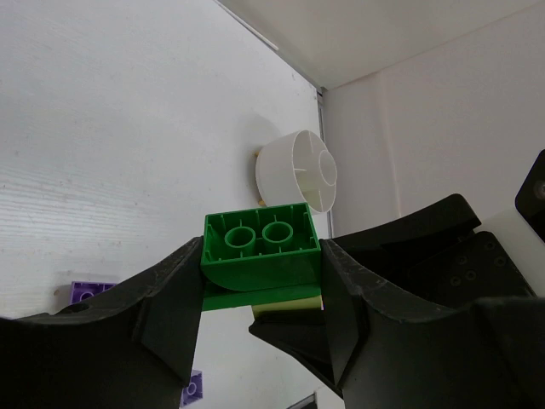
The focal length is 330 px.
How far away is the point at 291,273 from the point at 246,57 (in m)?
0.593

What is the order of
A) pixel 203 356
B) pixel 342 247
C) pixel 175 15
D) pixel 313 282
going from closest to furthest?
pixel 313 282
pixel 342 247
pixel 203 356
pixel 175 15

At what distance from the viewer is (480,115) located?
0.709 m

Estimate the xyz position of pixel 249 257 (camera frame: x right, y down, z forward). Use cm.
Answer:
(-1.0, 1.9, 13.2)

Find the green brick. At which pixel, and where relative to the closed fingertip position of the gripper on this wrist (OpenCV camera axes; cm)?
(260, 247), offset (-0.1, 0.0, -0.4)

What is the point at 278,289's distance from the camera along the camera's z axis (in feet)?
0.479

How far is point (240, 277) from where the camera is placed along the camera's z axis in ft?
0.454

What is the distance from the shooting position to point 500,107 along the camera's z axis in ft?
2.261

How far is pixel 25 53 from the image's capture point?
329mm

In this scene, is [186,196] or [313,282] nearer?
[313,282]

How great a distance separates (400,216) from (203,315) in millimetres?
524

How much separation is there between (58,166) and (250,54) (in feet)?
1.456

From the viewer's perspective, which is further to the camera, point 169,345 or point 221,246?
point 221,246

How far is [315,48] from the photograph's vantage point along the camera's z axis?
77.6 centimetres

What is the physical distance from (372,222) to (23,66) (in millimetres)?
713

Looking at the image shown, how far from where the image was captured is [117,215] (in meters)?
0.378

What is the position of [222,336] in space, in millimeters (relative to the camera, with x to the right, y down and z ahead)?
(-75, 181, 474)

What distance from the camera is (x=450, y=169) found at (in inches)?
28.73
